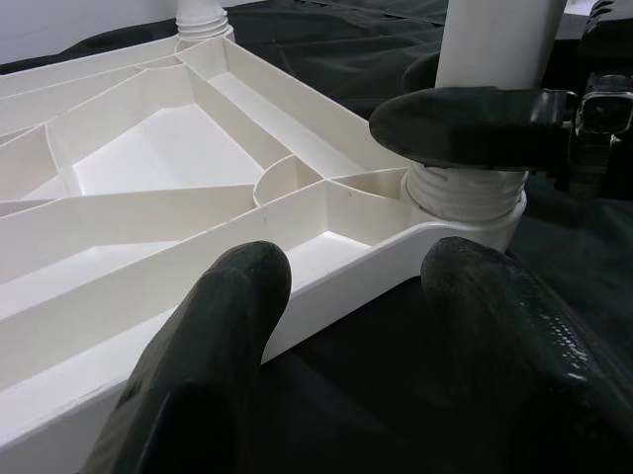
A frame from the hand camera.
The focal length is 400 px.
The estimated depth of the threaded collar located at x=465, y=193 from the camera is 15.0 cm.
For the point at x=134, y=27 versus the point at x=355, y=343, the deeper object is the point at x=134, y=27.
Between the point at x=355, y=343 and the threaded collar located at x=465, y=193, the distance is 7.4 cm.
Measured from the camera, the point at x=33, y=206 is 19.0 cm away.
